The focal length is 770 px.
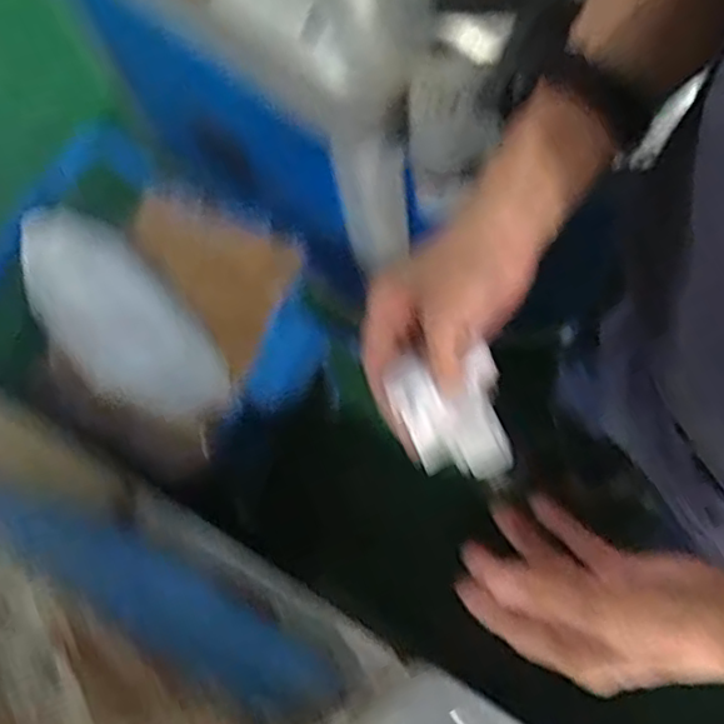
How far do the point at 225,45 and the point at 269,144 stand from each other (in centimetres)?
47.7

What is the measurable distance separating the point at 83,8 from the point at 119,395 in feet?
1.881

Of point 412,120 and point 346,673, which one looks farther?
point 412,120

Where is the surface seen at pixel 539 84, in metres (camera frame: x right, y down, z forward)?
(0.097, -0.152, 0.418)

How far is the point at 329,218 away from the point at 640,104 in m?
1.038

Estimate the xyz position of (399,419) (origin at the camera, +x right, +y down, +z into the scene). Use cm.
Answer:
(2.3, 3.4, 46.3)

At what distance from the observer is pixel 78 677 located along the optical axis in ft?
1.028

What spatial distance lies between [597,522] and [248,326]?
65.1 cm

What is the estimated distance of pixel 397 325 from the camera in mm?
457

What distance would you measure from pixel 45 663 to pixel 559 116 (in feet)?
1.179

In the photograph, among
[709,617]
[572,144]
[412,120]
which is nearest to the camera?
[709,617]

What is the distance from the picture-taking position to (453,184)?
0.733 meters

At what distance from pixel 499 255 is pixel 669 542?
3.023 ft

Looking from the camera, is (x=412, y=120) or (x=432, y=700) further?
(x=412, y=120)

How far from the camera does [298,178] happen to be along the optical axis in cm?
138.0

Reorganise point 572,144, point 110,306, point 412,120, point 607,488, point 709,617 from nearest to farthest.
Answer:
1. point 709,617
2. point 572,144
3. point 412,120
4. point 110,306
5. point 607,488

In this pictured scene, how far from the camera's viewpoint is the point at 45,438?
2.696 ft

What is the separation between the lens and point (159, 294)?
88.9cm

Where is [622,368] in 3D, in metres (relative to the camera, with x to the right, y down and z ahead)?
(0.198, 0.005, 0.578)

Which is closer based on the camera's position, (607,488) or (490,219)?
(490,219)

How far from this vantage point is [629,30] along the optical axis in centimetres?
40.5

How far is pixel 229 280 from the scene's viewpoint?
3.436ft

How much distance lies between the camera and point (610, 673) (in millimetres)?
406
